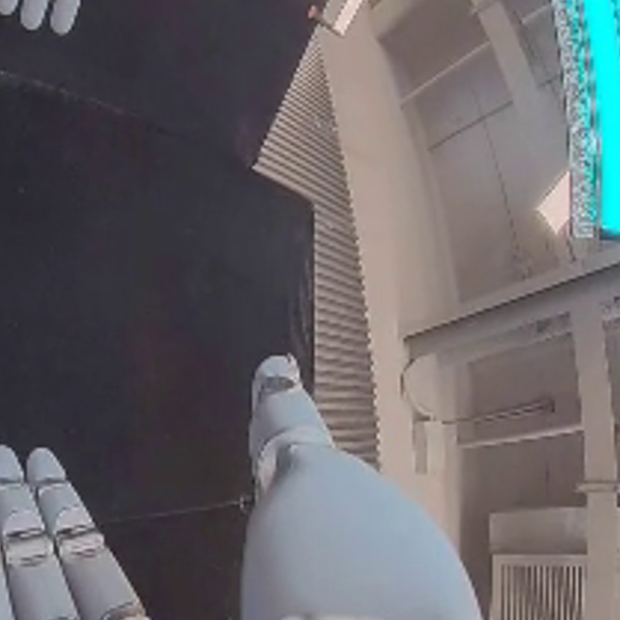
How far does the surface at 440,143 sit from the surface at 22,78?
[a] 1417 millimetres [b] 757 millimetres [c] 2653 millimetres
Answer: c
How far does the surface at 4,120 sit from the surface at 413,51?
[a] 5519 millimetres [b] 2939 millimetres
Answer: b
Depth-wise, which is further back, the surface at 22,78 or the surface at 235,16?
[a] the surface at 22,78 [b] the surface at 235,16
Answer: b
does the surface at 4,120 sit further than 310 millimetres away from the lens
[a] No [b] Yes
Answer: b
